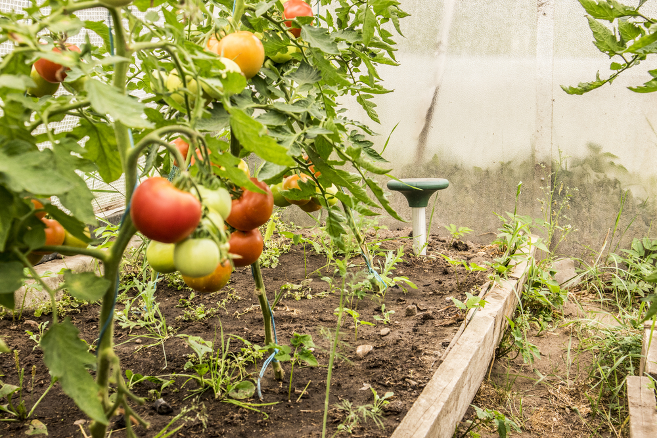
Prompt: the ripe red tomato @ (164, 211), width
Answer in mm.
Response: Approximately 71 millimetres.

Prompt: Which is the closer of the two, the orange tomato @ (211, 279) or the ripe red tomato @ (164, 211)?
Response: The ripe red tomato.

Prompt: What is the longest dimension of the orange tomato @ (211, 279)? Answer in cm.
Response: Approximately 5.9 centimetres.

